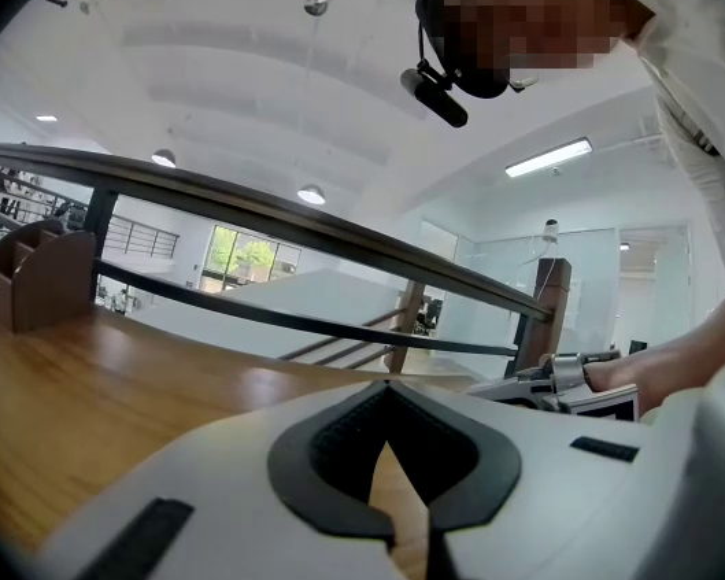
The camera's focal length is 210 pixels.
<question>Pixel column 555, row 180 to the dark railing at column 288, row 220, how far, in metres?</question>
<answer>It comes to 3.690 m.</answer>
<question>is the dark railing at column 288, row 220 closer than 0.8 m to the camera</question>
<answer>yes</answer>
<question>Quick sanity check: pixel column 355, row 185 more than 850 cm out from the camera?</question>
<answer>no</answer>
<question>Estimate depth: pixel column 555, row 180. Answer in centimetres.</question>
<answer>Depth: 205.0 cm.</answer>
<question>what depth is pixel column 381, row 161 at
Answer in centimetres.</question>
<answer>It's about 380.0 cm away.</answer>
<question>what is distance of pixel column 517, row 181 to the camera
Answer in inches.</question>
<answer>Somewhere near 104.1 in.</answer>
